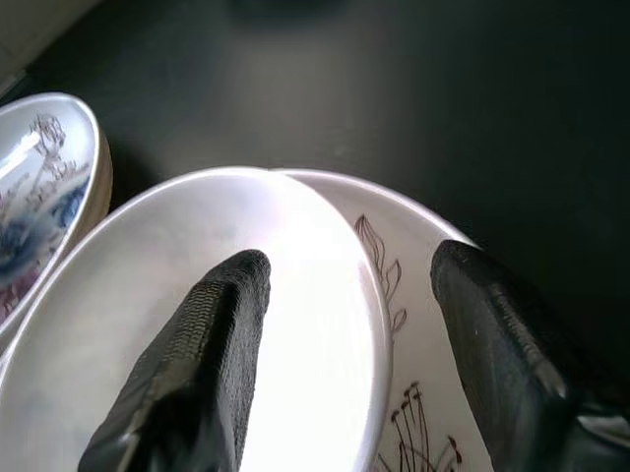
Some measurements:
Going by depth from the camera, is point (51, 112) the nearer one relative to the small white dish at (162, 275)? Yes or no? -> no
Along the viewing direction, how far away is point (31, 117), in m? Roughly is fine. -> 0.27 m
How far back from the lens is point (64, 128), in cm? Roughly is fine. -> 26 cm
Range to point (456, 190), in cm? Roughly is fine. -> 16 cm
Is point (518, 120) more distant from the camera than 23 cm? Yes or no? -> no
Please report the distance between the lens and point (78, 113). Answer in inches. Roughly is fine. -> 10 in
